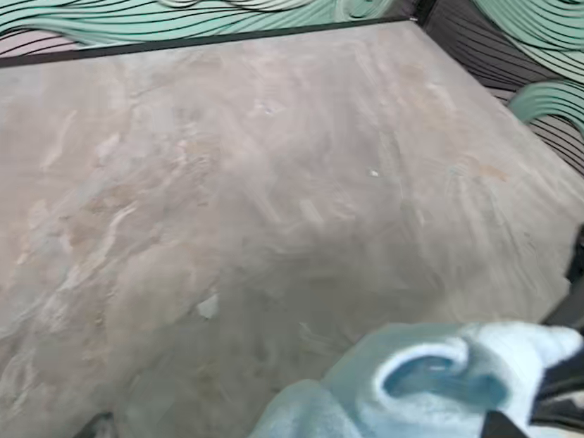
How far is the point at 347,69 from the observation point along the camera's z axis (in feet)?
2.147

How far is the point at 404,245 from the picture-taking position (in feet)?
1.602

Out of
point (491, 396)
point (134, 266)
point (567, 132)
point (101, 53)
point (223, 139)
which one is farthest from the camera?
point (567, 132)

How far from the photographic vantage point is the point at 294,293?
42.0 centimetres

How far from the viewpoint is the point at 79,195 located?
41.4 centimetres

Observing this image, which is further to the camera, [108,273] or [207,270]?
[207,270]

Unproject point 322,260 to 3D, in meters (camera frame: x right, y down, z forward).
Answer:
(0.029, 0.034, 0.448)

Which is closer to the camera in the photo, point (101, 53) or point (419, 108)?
point (101, 53)

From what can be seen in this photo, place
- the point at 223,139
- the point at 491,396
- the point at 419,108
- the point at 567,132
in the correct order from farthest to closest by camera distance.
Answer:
the point at 567,132, the point at 419,108, the point at 223,139, the point at 491,396

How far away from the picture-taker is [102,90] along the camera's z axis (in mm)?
495

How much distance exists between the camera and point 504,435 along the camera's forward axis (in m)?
0.090

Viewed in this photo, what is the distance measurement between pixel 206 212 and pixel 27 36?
28.6 centimetres

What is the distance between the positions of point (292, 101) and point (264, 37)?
13.5cm

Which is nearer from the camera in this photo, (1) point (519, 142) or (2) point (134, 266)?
(2) point (134, 266)

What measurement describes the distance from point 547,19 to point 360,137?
0.396 meters

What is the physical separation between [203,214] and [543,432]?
1.012 feet

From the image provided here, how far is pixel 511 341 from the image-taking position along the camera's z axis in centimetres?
18.2

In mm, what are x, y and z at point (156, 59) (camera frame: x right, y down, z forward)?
(-161, -178, 549)

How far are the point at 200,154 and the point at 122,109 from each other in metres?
0.094

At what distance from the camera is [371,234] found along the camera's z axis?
485 mm

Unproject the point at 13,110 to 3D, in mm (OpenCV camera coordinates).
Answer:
(-265, -98, 446)

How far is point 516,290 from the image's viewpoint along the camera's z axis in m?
0.497

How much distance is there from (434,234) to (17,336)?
385mm
